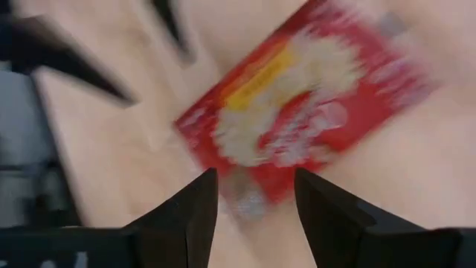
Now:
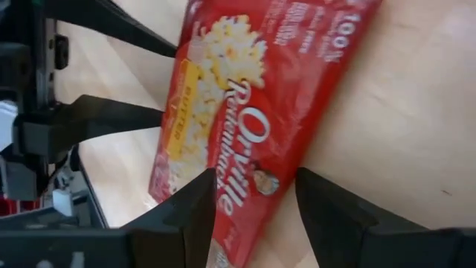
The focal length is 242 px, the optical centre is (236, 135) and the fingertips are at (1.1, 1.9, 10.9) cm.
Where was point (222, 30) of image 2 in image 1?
[332, 45]
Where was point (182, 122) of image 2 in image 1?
[258, 85]
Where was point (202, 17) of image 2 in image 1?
[320, 23]
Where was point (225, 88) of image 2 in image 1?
[312, 83]
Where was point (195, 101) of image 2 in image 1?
[280, 77]
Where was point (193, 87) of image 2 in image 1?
[283, 65]
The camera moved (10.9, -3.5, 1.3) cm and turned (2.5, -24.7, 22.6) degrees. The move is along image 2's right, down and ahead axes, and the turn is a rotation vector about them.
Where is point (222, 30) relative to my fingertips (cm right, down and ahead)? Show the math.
In image 1: (332, 45)
Lens distortion: small
With the camera's turn undone = (332, 45) rotated by (-2.5, 24.7, -22.6) degrees = (422, -28)
Parallax in x = 422 - 222 = 200 px
Pixels from centre = 422 - 236 = 186 px
Depth = (focal length * move right - pixels from centre * move ahead) / parallax = (242 * 10.9 - 186 * 1.3) / 200 = (2637.8 - 241.8) / 200 = 2396 / 200 = 12.0 cm
Right of the camera = (x - centre x) * depth / focal length = (222 - 236) * 12.0 / 242 = -0.7 cm
Down from the camera = (y - centre y) * depth / focal length = (30 - 135) * 12.0 / 242 = -5.2 cm
From the fingertips = (right, down, depth) - fingertips = (-0.7, -5.2, 12.0) - (1.1, 1.9, 10.9) = (-1.8, -7.1, 1.1) cm
Between the fingers? no
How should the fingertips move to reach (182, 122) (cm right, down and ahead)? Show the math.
In image 1: (258, 85)
Lens distortion: small
With the camera's turn undone = (258, 85) rotated by (-2.5, 24.7, -22.6) degrees = (348, 63)
Parallax in x = 348 - 182 = 166 px
Pixels from centre = 348 - 236 = 112 px
Depth = (focal length * move right - pixels from centre * move ahead) / parallax = (242 * 10.9 - 112 * 1.3) / 166 = (2637.8 - 145.6) / 166 = 2492.2 / 166 = 15.0 cm
Right of the camera = (x - centre x) * depth / focal length = (182 - 236) * 15.0 / 242 = -3.3 cm
Down from the camera = (y - centre y) * depth / focal length = (122 - 135) * 15.0 / 242 = -0.8 cm
From the fingertips = (right, down, depth) - fingertips = (-3.3, -0.8, 15.0) - (1.1, 1.9, 10.9) = (-4.4, -2.7, 4.1) cm
Between the fingers? no
